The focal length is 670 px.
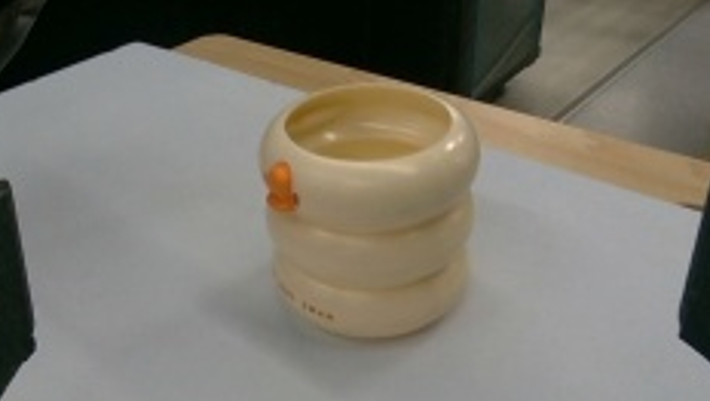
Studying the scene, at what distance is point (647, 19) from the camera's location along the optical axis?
274.6 centimetres

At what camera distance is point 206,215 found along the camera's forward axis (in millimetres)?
423

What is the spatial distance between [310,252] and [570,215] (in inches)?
7.41

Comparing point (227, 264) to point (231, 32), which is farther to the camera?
point (231, 32)

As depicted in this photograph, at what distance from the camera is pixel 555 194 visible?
43.7cm

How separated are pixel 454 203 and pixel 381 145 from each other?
6.5 cm

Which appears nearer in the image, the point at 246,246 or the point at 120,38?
the point at 246,246

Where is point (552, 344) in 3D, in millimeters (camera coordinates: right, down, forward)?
(95, 70, 328)

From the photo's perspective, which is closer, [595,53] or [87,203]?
[87,203]

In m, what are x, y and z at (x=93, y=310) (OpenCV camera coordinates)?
(-0.143, 0.060, 0.351)

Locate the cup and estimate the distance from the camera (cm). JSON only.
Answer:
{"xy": [368, 209], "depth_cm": 28.2}

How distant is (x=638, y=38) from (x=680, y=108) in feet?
1.953

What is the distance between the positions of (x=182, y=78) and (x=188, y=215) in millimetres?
230

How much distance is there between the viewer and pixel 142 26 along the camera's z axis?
4.738 feet

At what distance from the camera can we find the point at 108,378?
312mm

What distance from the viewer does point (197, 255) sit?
38.9 centimetres

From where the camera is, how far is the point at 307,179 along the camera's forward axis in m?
0.283

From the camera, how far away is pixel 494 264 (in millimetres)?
378
